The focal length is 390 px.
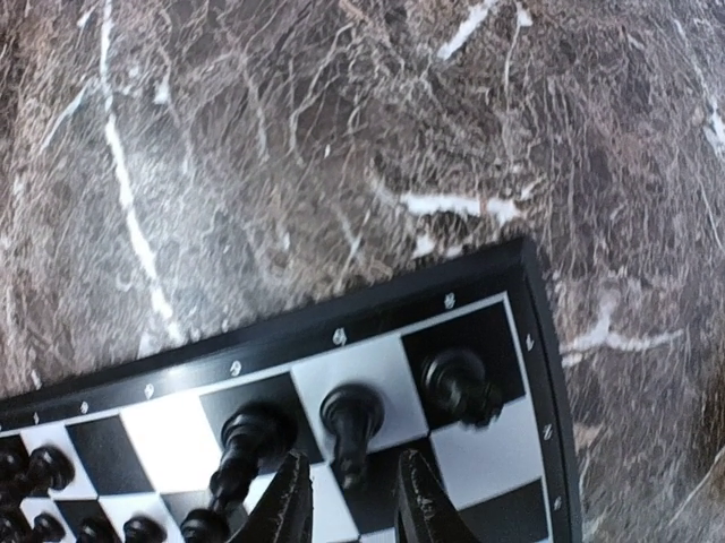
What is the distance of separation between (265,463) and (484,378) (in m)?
0.07

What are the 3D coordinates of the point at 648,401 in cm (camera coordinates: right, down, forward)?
(12.0, 5.2, 12.0)

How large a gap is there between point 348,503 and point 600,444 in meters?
0.10

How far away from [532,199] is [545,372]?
5.7cm

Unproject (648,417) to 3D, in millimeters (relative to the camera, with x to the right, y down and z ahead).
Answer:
(122, 60, 120)

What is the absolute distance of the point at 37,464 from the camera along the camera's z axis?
3.95 inches

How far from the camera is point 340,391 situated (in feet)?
0.34

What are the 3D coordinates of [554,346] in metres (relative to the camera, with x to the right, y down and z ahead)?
(0.060, 0.022, 0.104)

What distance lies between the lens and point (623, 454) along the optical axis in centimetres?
12.1

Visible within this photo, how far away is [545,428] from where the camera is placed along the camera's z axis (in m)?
0.10

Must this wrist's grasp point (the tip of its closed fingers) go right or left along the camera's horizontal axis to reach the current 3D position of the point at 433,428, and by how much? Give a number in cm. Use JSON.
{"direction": "right", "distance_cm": 2.3}

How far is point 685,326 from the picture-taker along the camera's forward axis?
0.12 meters

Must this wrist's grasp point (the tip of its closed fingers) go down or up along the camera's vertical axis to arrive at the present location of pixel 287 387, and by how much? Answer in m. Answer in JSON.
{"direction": "up", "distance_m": 0.019}

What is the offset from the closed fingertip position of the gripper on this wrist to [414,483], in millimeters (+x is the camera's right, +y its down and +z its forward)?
(13, -6, -18)

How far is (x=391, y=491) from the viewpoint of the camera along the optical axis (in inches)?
4.19

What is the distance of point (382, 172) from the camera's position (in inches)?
4.74

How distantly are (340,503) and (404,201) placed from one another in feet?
0.32

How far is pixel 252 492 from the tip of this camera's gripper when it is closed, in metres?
0.04

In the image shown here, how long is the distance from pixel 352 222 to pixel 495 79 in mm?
72

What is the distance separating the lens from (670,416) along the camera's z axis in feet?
0.39

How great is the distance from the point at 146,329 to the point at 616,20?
0.23m

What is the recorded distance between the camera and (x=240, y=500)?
0.250 ft
